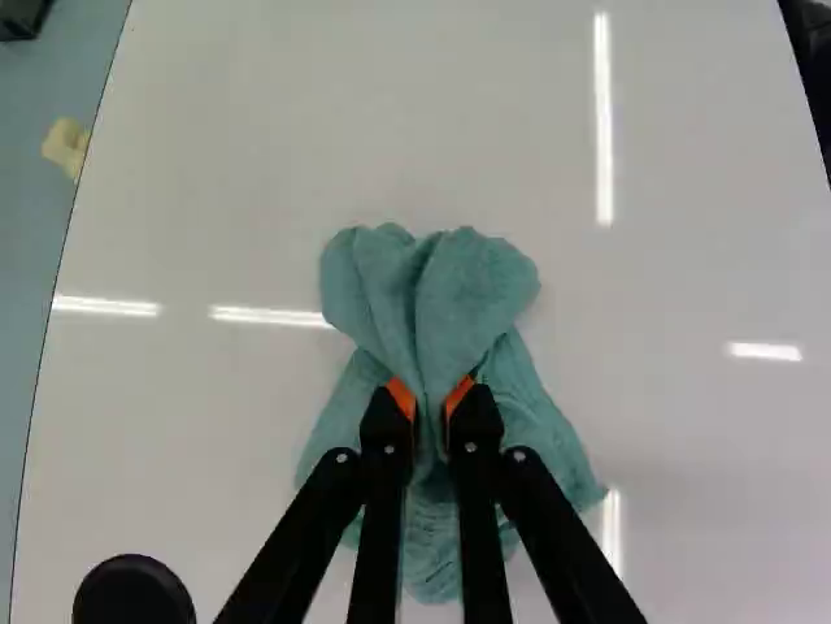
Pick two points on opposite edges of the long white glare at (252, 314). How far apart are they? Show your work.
Real span ≈ 8.0 cm
Endpoints: (211, 312), (323, 320)
Span in the image = √((323 − 211)² + (320 − 312)²) = 112 px
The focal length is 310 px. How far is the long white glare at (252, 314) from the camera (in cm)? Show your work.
Depth = focal length × real span / span in the image = 310 × 8.0 / 112 = 22.1 cm
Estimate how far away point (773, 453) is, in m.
0.198
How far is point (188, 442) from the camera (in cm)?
20.3
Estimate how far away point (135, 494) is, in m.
0.197
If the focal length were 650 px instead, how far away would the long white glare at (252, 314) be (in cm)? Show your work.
Depth = focal length × real span / span in the image = 650 × 8.0 / 112 = 46.4 cm
